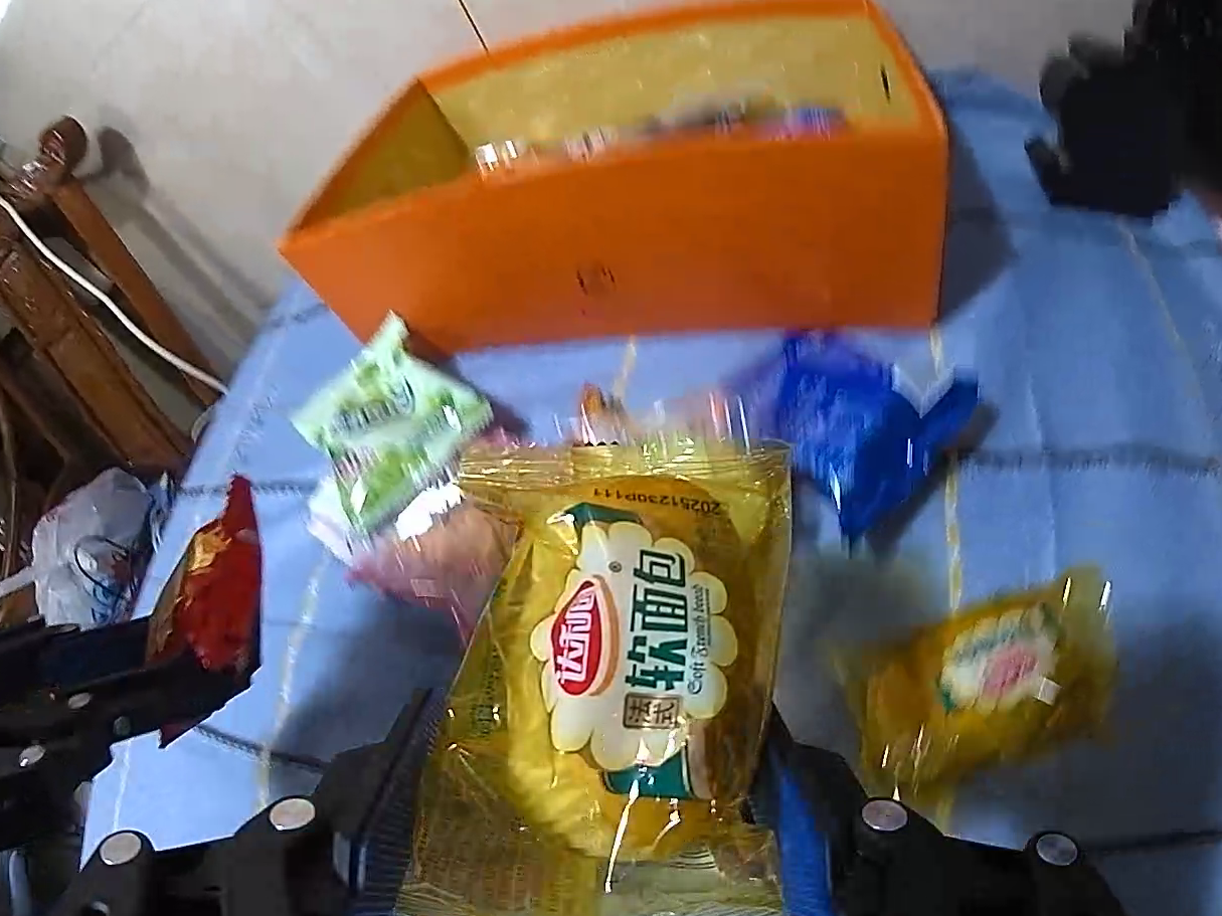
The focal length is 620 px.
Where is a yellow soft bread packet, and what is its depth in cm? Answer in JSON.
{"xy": [590, 765], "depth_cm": 8.4}
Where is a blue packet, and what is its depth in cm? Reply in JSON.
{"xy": [859, 434], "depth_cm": 20.3}
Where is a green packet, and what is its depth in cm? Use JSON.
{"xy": [389, 425], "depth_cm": 29.7}
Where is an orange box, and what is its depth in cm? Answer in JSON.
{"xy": [691, 229], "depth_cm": 24.0}
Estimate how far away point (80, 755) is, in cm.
10.7
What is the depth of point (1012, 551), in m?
0.206
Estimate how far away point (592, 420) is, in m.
0.275
